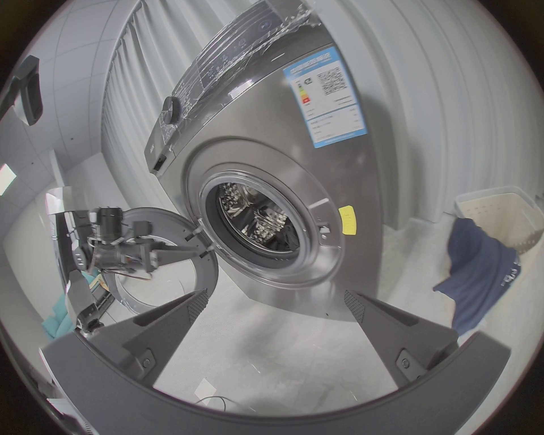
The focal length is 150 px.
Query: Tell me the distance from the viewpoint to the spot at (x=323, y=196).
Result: 22.0cm
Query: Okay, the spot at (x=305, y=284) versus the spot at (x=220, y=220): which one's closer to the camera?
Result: The spot at (x=305, y=284)
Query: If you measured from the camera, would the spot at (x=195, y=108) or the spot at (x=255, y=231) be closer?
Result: The spot at (x=195, y=108)
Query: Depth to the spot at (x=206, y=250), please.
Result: 47.0cm
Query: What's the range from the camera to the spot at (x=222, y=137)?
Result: 23.0cm
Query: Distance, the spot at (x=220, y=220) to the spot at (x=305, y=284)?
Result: 33.8cm
